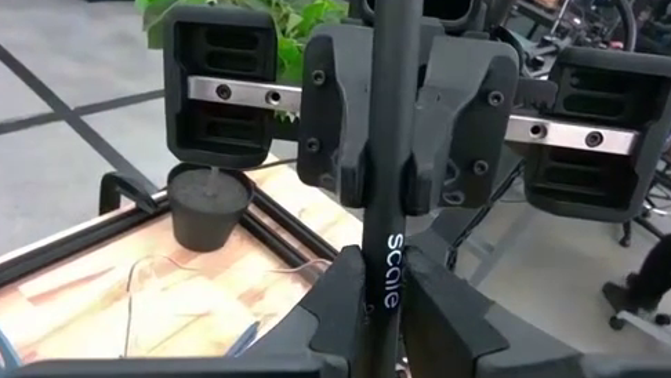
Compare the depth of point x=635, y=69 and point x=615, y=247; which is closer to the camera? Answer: point x=635, y=69
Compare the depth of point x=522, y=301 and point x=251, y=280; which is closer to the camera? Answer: point x=251, y=280
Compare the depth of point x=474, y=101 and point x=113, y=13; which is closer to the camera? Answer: point x=474, y=101
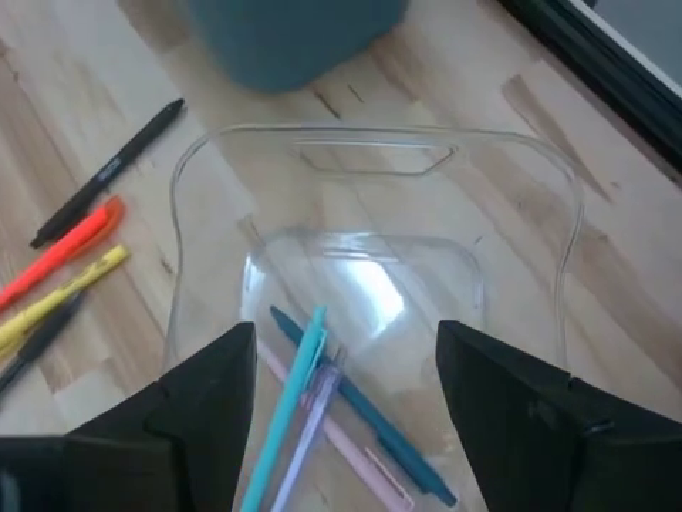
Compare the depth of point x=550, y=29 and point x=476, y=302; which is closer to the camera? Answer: point x=476, y=302
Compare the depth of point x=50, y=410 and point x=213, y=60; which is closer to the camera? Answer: point x=50, y=410
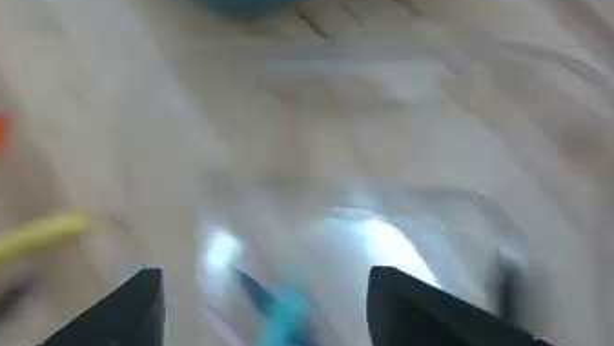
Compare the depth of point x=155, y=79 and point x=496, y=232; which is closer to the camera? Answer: point x=496, y=232
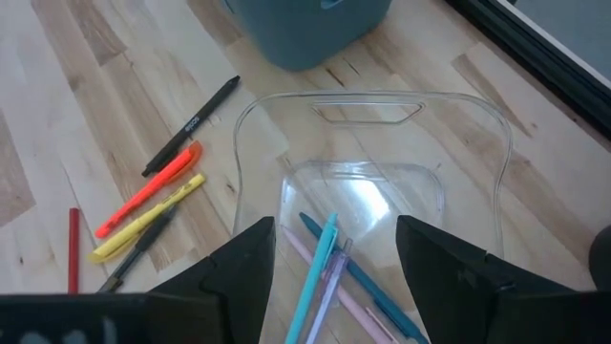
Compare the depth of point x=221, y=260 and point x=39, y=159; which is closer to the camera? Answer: point x=221, y=260
